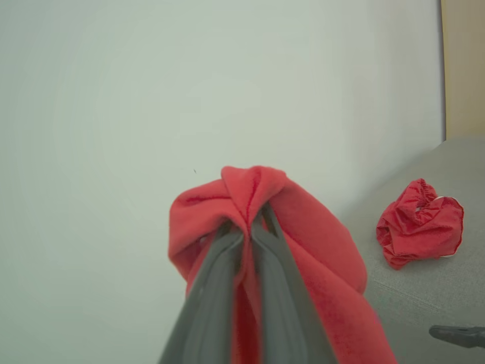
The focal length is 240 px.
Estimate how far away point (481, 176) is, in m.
0.687
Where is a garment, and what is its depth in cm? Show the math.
Pixel: (420, 226)
Opposite edges: (409, 183), (429, 257)
Span in pixels = √((429 − 409)² + (257 − 183)²) = 77 px
Physical span ≈ 14.5 cm
Depth = focal length × physical span ÷ span in pixels = 240 × 14.5 ÷ 77 = 45.2 cm
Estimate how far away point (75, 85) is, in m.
0.415
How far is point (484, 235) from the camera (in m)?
0.477
